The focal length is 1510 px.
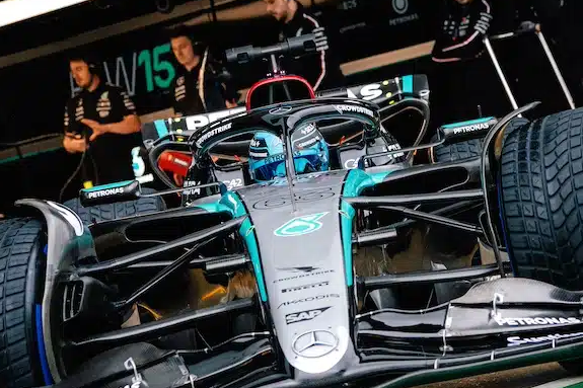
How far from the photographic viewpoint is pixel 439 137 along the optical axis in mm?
5332

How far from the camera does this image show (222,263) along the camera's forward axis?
14.3ft

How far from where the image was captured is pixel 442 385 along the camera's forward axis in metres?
5.03

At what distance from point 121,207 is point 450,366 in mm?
2336

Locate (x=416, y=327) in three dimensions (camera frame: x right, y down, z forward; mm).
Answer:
(332, 356, 4009)

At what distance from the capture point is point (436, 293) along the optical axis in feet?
15.7

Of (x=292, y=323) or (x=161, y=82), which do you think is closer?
(x=292, y=323)

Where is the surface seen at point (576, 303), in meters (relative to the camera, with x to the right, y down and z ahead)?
(0.76, 0.29, 3.99)

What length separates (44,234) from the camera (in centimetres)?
453

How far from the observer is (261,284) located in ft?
13.5

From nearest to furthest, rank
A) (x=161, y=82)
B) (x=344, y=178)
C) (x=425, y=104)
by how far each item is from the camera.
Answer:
(x=344, y=178), (x=425, y=104), (x=161, y=82)

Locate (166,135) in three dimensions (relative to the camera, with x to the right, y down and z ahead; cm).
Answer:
(-48, -23, 580)

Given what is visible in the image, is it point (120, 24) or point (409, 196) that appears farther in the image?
point (120, 24)

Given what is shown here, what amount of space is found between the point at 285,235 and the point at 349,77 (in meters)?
8.84

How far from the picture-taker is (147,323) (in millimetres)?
4325

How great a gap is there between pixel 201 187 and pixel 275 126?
0.50 meters

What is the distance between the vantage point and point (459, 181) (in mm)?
5137

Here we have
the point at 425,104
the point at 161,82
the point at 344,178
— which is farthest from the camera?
the point at 161,82

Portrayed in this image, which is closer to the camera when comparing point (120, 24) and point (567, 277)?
point (567, 277)

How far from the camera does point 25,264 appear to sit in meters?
4.37

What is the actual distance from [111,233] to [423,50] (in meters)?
8.16

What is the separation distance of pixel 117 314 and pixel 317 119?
1286 mm

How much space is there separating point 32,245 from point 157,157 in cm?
160
